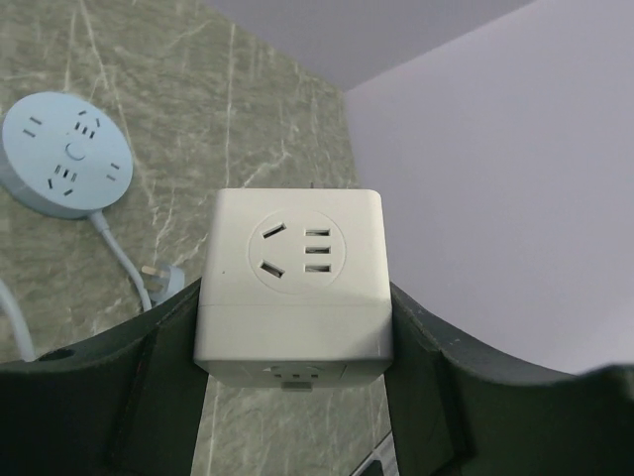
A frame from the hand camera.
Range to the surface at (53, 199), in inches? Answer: 11.7 in
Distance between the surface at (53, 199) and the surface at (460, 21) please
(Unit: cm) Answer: 71.8 cm
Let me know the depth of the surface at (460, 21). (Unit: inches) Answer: 27.6 in
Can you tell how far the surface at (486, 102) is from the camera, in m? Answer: 0.721 m
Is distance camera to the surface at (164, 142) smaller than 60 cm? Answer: yes
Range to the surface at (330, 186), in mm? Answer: 727 mm
